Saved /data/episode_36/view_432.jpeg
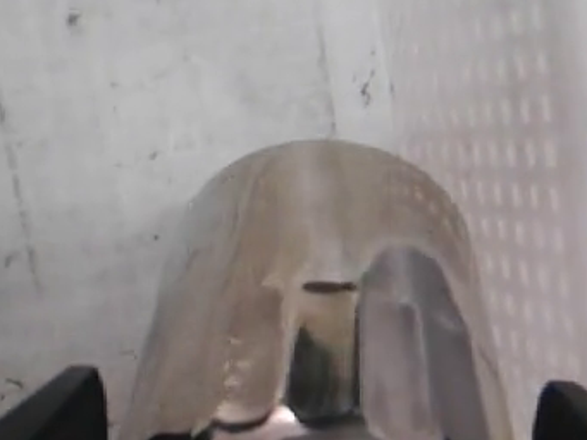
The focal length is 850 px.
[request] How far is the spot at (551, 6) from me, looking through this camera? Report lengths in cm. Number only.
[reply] 27.8
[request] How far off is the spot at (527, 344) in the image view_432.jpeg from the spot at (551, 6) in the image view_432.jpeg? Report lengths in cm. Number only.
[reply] 11.3
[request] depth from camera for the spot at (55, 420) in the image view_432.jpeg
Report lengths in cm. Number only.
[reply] 10.3
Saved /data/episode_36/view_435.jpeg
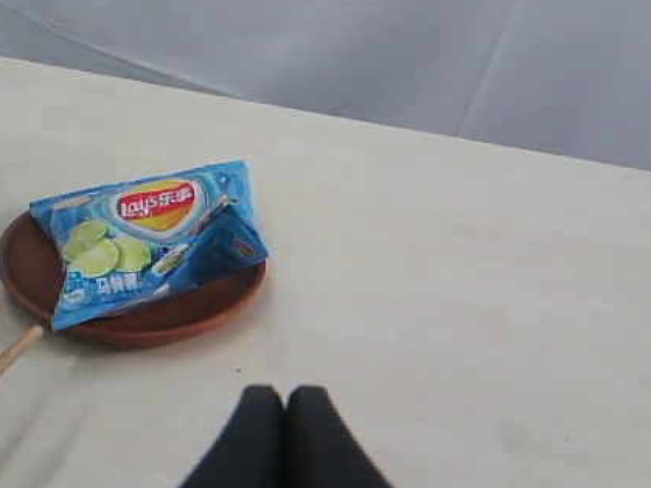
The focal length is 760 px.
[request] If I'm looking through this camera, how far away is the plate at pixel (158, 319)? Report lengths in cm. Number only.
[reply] 40.2
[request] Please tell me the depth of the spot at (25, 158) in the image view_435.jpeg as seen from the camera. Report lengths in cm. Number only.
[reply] 53.5
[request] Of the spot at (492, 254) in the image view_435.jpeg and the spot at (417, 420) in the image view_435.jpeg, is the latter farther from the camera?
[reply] Nope
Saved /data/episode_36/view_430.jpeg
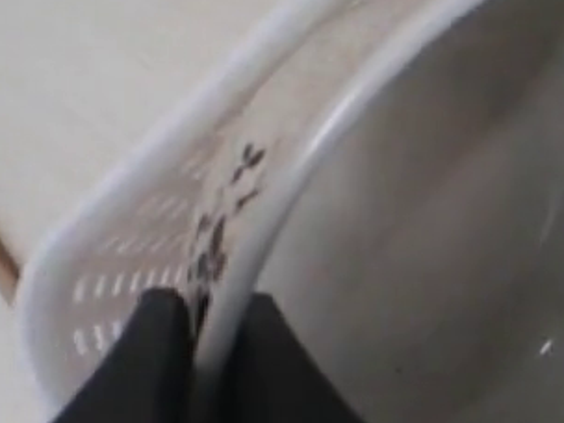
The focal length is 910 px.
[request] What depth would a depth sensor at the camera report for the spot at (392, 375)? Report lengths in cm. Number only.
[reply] 18.4
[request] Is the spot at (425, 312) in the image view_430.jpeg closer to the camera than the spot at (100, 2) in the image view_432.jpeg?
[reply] Yep
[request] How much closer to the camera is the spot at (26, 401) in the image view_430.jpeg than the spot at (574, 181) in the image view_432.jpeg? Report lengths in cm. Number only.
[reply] 5.7
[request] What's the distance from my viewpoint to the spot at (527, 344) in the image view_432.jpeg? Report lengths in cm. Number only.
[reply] 28.7
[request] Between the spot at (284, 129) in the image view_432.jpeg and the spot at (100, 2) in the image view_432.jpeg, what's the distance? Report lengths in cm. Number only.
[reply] 6.3
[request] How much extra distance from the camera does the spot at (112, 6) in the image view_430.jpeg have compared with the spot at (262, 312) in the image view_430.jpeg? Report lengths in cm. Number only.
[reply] 10.8
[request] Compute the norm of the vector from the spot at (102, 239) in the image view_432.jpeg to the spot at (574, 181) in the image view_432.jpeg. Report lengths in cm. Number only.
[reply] 15.7
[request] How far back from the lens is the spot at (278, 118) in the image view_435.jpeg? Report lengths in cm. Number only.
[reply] 67.1
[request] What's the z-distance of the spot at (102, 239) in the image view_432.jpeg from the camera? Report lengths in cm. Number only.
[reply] 24.0
